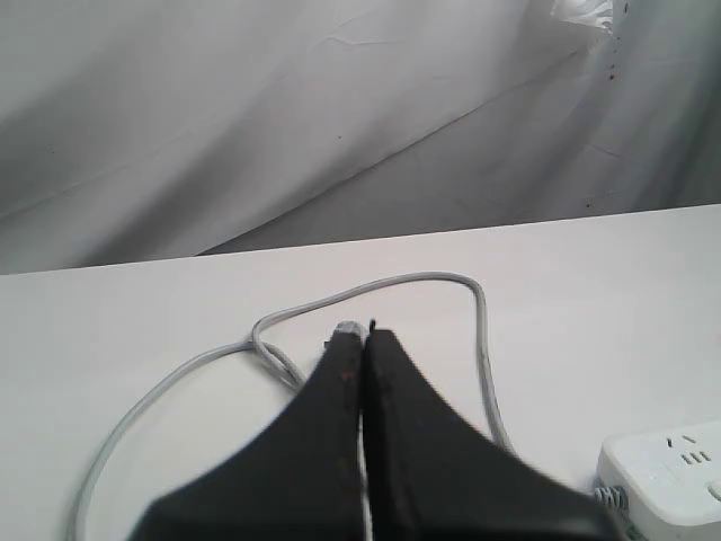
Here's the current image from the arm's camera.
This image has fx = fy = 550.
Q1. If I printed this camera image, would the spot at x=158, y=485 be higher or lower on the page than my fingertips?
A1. lower

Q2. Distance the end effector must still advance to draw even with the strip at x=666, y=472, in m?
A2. 0.158 metres

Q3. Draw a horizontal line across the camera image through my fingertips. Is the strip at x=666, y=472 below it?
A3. yes

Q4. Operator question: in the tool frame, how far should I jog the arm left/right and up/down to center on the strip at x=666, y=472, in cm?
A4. right: 17.7 centimetres and down: 16.6 centimetres

